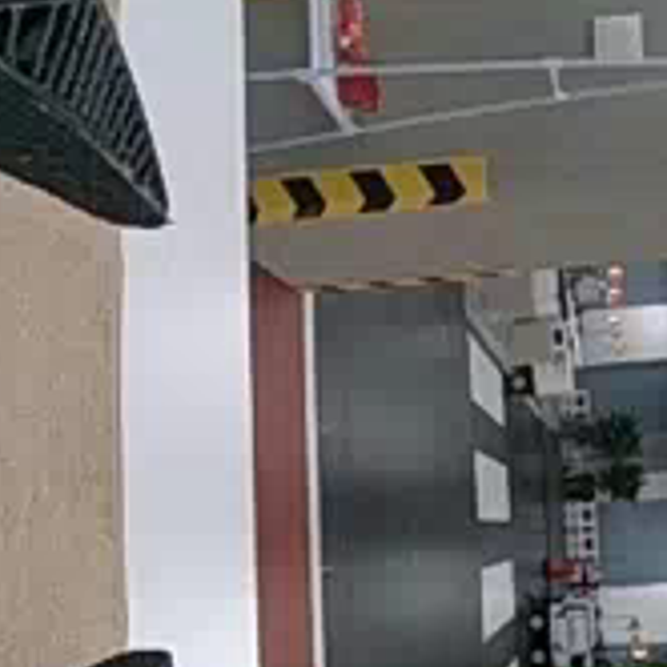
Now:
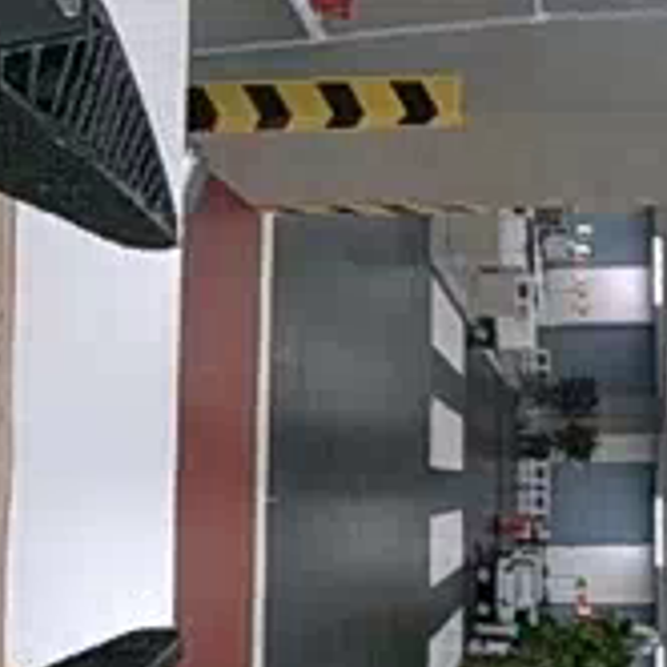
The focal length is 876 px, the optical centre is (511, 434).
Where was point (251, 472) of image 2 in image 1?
[305, 542]
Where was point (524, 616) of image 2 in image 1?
[580, 662]
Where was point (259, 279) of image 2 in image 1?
[303, 354]
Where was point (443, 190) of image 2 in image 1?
[473, 261]
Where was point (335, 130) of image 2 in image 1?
[368, 214]
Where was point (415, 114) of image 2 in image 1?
[444, 194]
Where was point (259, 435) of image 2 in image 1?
[310, 506]
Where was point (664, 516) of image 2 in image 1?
out of view
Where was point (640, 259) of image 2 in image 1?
out of view
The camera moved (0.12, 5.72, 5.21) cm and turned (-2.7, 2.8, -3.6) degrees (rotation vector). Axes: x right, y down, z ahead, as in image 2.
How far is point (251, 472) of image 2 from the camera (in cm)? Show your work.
Match in image 1: (305, 542)
Lens distortion: small
Corrected for the turn = (305, 542) rotated by (2.7, -2.8, 3.6) degrees = (255, 487)
Parallax in y = 487 − 472 = 15 px
Pixels from centre = 487 − 434 = 53 px
Depth = (focal length × move down − pixels from centre × move ahead) / parallax = (876 × 5.72 − 53 × 5.21) / 15 = (5010.72 − 276.13) / 15 = 4734.59 / 15 = 315.6 cm
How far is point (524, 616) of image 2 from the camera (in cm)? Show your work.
Match in image 1: (580, 662)
Lens distortion: small
Corrected for the turn = (580, 662) rotated by (2.7, -2.8, 3.6) degrees = (524, 620)
Parallax in y = 620 − 616 = 4 px, too small to triangulate
Depth ≈ 971.1 cm
